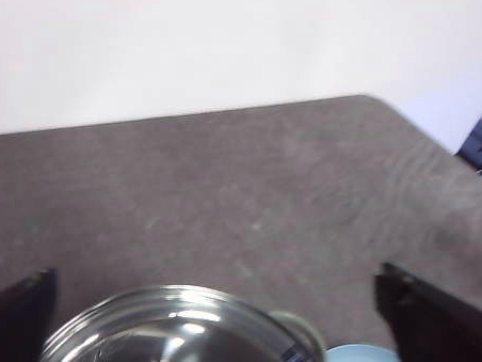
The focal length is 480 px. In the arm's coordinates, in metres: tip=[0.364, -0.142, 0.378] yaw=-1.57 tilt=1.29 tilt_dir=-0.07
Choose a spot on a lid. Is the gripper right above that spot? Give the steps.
Lid: at (164, 361)
Spot straight below the gripper: below the image
Error right in the image ≈ 0.015 m
Error up in the image ≈ 0.141 m
Image right, in the arm's axes = (cos(yaw), sin(yaw)) = (cos(-1.57), sin(-1.57)) = (0.001, -1.000)
Image up, in the arm's axes = (-sin(yaw), cos(yaw)) = (1.000, 0.001)
Move = error right * image right + error up * image up = 0.015 * (0.001, -1.000) + 0.141 * (1.000, 0.001) = (0.141, -0.015) m
Goal = tip + move = (0.364, -0.142) + (0.141, -0.015) = (0.505, -0.157) m
Distance to move = sqrt(0.141^2 + (-0.015)^2) = 0.142 m
Lined up (within 0.02 m)? 0.142 >= 0.02, so no
